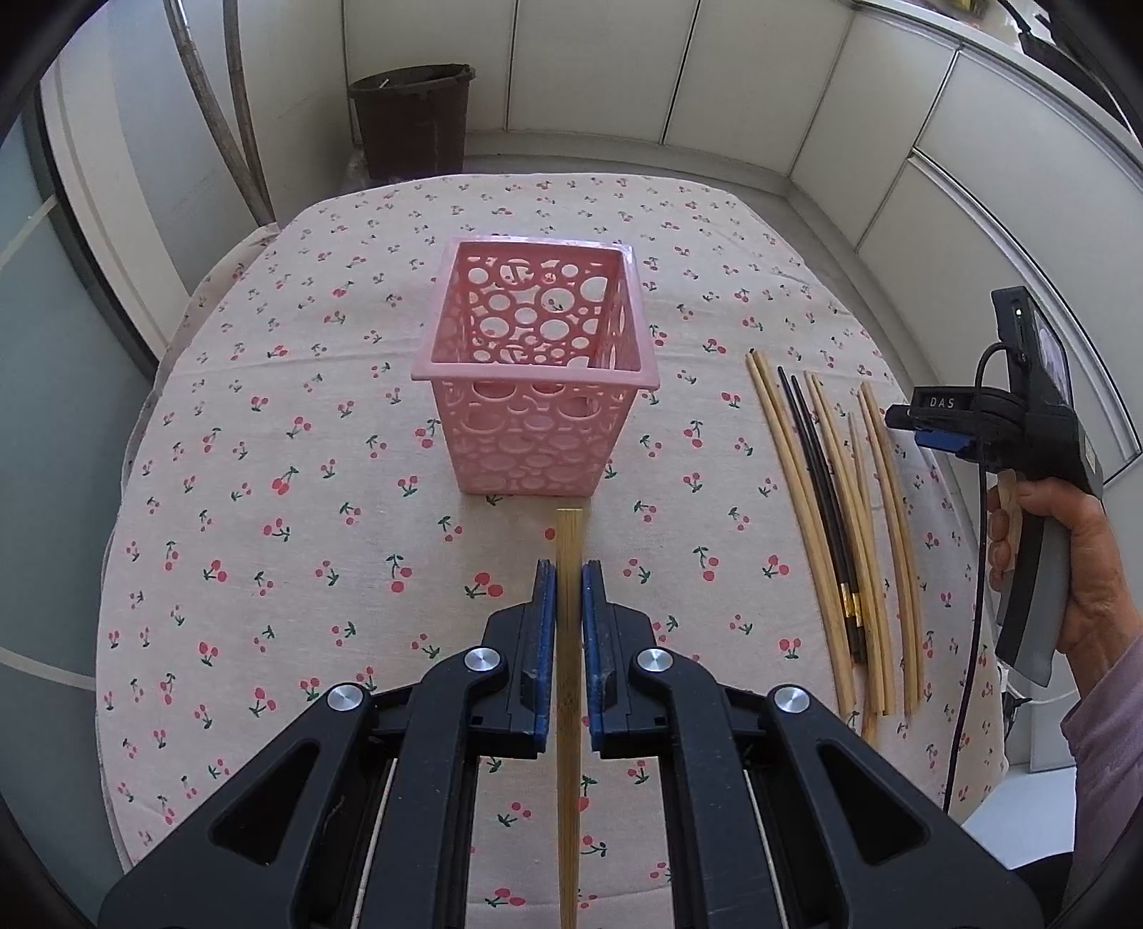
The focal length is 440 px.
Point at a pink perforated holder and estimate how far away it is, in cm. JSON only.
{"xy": [537, 353], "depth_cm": 22.1}
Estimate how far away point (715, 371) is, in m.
0.28
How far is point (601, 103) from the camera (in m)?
0.81
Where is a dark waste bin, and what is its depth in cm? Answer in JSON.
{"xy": [411, 111], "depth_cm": 57.1}
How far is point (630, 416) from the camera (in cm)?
25.2
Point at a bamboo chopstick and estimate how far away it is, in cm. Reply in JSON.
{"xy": [804, 501], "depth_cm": 23.3}
